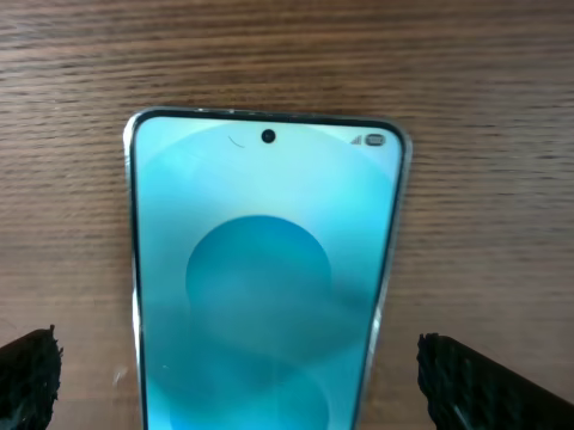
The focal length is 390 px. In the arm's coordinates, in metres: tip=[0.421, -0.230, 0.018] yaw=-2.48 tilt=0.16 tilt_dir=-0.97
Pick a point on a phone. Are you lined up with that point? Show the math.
Phone: at (266, 190)
Where the gripper would land: (243, 316)
Error right in the picture ~ 0.006 m
Error up in the picture ~ 0.037 m
Picture right, in the arm's axes = (cos(yaw), sin(yaw)) = (cos(-2.48), sin(-2.48)) = (-0.789, -0.614)
Picture up, in the arm's axes = (-sin(yaw), cos(yaw)) = (0.614, -0.789)
Move = error right * picture right + error up * picture up = 0.006 * (-0.789, -0.614) + 0.037 * (0.614, -0.789) = (0.018, -0.033) m
Target = tip + move = (0.421, -0.230) + (0.018, -0.033) = (0.439, -0.263) m
Distance to move = sqrt(0.018**2 + (-0.033)**2) = 0.038 m
Lined up (within 0.02 m)? 0.038 >= 0.02, so no
